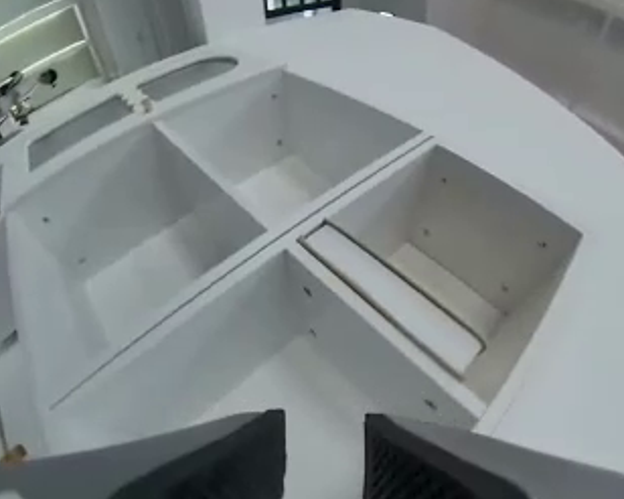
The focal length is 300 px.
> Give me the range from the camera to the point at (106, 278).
~61.0 cm.
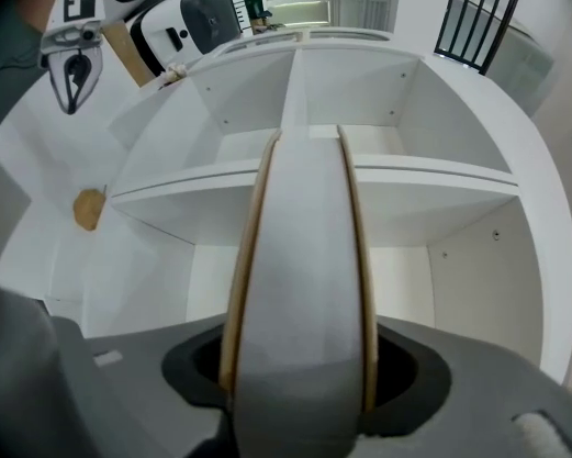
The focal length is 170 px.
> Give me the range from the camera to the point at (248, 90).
~39.9 cm.
